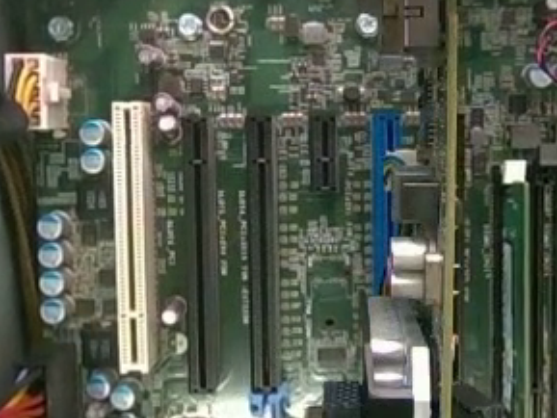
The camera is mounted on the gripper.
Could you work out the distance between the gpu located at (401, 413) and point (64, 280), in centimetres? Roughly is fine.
16
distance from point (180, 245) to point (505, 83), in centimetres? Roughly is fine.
12
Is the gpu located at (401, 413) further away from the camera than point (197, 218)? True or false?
False
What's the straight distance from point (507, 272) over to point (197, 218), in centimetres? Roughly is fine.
10
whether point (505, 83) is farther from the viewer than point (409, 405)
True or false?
True
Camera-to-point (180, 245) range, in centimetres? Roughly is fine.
26
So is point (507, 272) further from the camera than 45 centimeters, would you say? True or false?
False
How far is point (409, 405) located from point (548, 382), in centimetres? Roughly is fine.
15
